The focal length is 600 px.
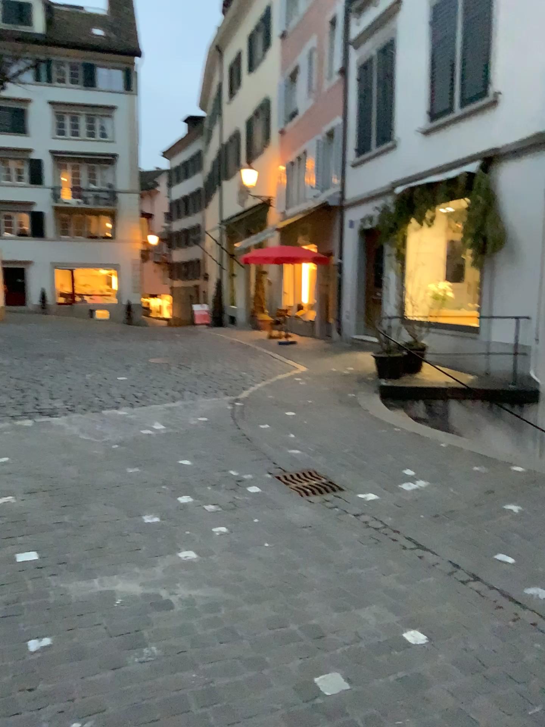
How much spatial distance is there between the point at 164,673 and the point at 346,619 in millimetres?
795

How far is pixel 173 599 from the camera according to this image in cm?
264

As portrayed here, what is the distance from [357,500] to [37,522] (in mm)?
1998

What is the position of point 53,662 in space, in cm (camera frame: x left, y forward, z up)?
(79, 219, -111)

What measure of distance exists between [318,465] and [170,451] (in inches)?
48.4

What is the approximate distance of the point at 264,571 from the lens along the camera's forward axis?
9.70 ft

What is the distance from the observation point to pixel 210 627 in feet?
7.98

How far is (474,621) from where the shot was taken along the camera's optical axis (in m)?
2.54

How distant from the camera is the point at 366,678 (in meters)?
2.14

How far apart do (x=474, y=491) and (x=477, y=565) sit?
1.06 metres

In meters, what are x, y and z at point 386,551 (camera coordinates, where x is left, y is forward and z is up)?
(-0.62, 3.23, -1.05)

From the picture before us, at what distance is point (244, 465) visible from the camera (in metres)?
4.69

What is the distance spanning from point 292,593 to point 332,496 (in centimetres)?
136

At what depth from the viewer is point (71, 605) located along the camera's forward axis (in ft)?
8.44

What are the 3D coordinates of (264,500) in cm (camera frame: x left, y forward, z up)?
(5, 399, -96)

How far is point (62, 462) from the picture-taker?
14.9 ft

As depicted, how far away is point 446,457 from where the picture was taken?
477 centimetres
